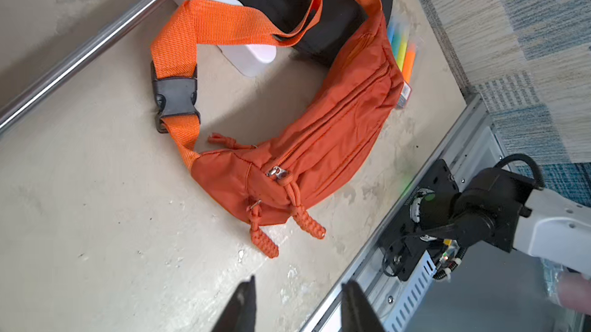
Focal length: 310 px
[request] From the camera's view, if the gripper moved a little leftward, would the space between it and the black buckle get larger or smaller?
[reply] smaller
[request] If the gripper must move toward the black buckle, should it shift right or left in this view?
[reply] left
